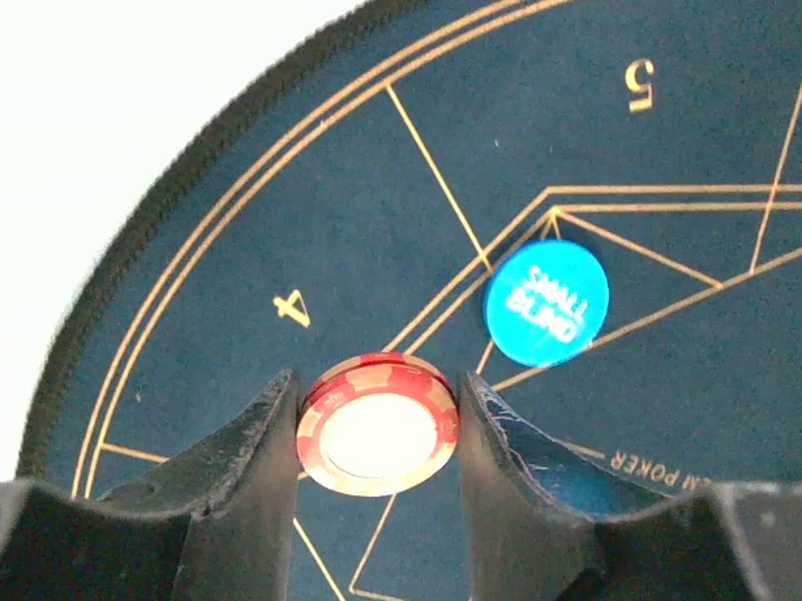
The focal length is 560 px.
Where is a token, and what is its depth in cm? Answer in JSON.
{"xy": [378, 423], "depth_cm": 12.7}
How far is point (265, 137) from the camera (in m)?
0.187
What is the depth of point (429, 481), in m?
0.240
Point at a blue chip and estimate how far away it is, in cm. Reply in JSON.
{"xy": [548, 296], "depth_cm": 21.6}
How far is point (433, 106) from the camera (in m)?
0.193
